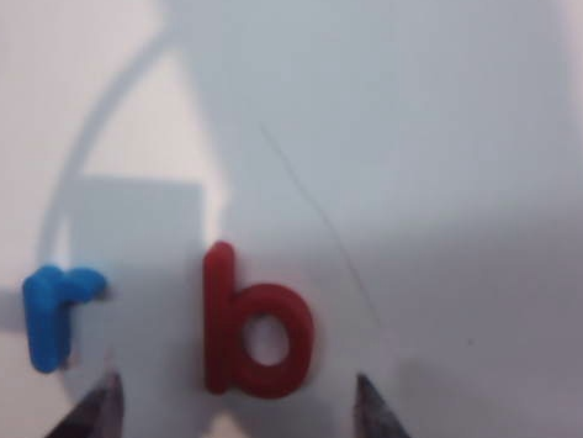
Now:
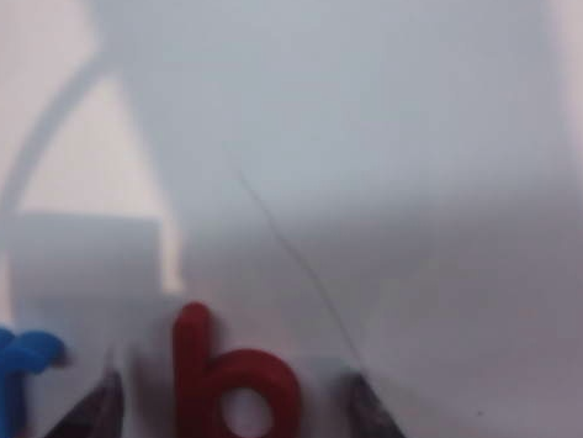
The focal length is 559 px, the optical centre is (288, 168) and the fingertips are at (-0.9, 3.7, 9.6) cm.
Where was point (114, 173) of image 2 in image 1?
[165, 133]
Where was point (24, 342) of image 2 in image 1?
[74, 276]
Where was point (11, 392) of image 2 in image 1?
[60, 321]
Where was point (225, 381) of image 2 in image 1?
[248, 310]
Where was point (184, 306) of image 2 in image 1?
[213, 244]
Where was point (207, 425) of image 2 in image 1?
[231, 350]
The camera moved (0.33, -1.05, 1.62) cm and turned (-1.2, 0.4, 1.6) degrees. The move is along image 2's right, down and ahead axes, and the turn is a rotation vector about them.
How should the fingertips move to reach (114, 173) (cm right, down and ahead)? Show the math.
Match in image 1: (165, 133)
Lens distortion: small
Without the rotation = (165, 133) rotated by (1.2, -0.4, -1.6) degrees = (160, 125)
Parallax in y = 125 - 173 = -48 px
Pixels from centre = 125 - 168 = -43 px
Depth = (focal length * move down - pixels from centre * move ahead) / parallax = (559 * (-1.05) - (-43) * 1.62) / (-48) = (-586.95 - (-69.66)) / (-48) = -517.29 / (-48) = 10.8 cm
Right of the camera = (x - centre x) * depth / focal length = (114 - 288) * 10.8 / 559 = -3.4 cm
Down from the camera = (y - centre y) * depth / focal length = (173 - 168) * 10.8 / 559 = 0.1 cm
Offset = (right, down, depth) - fingertips = (-3.4, 0.1, 10.8) - (-0.9, 3.7, 9.6) = (-2.5, -3.6, 1.2) cm
Between the fingers? no
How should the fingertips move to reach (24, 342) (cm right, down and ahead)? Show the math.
Match in image 1: (74, 276)
Lens distortion: small
Without the rotation = (74, 276) rotated by (1.2, -0.4, -1.6) degrees = (73, 270)
Parallax in y = 270 - 342 = -72 px
Pixels from centre = 270 - 168 = 102 px
Depth = (focal length * move down - pixels from centre * move ahead) / parallax = (559 * (-1.05) - 102 * 1.62) / (-72) = (-586.95 - 165.24) / (-72) = -752.19 / (-72) = 10.4 cm
Right of the camera = (x - centre x) * depth / focal length = (24 - 288) * 10.4 / 559 = -4.9 cm
Down from the camera = (y - centre y) * depth / focal length = (342 - 168) * 10.4 / 559 = 3.2 cm
Offset = (right, down, depth) - fingertips = (-4.9, 3.2, 10.4) - (-0.9, 3.7, 9.6) = (-4.0, -0.5, 0.8) cm
Between the fingers? maybe
